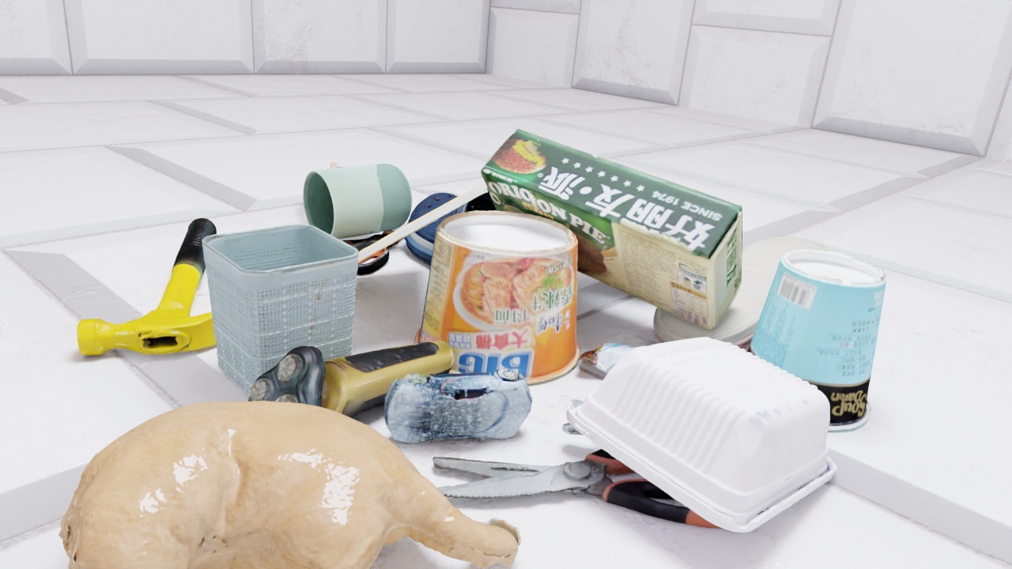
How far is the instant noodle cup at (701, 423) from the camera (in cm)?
48.3
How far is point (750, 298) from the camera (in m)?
0.713
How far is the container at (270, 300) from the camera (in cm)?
55.0
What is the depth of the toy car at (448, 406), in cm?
50.3
